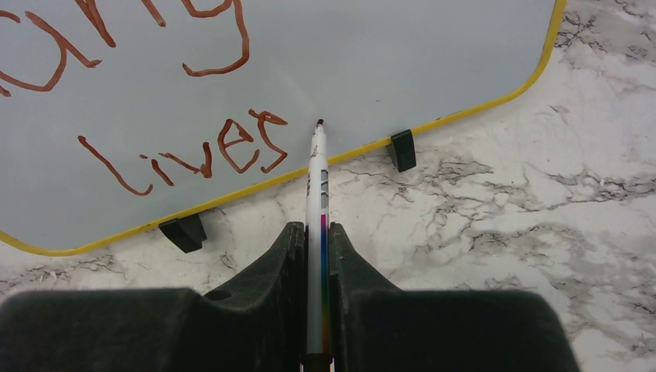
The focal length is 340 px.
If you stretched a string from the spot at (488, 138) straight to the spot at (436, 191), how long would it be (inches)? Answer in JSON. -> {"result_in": 2.2}
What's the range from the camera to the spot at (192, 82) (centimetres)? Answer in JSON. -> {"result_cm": 15.9}
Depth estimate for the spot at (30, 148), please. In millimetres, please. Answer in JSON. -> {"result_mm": 163}
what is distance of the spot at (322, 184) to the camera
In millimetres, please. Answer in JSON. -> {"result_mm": 158}
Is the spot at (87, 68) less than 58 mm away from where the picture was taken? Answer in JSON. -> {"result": false}
